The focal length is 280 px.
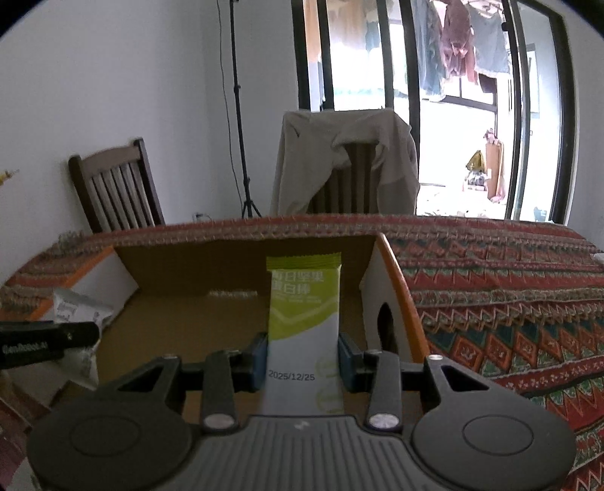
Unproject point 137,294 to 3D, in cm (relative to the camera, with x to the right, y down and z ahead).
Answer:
(-21.8, 2.8, 32.6)

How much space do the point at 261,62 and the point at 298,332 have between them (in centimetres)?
184.0

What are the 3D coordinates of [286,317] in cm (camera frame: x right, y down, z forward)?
(-0.8, 2.3, 14.6)

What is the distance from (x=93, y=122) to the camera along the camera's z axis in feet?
2.135

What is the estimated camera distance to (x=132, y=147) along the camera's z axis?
2.848 ft

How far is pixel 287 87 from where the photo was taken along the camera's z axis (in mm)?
1485

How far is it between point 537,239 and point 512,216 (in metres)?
1.941

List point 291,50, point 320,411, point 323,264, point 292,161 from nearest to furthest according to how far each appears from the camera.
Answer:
point 320,411, point 323,264, point 292,161, point 291,50

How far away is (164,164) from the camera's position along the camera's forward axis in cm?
115.0

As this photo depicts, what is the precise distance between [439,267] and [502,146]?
3752mm

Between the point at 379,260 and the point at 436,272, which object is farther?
the point at 436,272

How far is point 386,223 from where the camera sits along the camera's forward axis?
0.482m

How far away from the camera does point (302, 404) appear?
0.362ft

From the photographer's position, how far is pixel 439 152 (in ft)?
9.544

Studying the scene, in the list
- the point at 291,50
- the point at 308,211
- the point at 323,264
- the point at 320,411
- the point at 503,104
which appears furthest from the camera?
the point at 503,104

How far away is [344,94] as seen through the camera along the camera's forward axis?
5.148ft

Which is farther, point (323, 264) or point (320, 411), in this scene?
point (323, 264)

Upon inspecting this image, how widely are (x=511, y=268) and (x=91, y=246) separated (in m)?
0.817

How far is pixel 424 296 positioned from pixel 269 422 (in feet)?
0.903

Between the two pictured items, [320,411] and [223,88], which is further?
[223,88]

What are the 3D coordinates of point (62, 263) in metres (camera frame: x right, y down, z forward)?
(-0.532, -0.022, 0.451)

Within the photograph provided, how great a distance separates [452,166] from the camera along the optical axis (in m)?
2.995

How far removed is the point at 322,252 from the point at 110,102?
3.412 feet
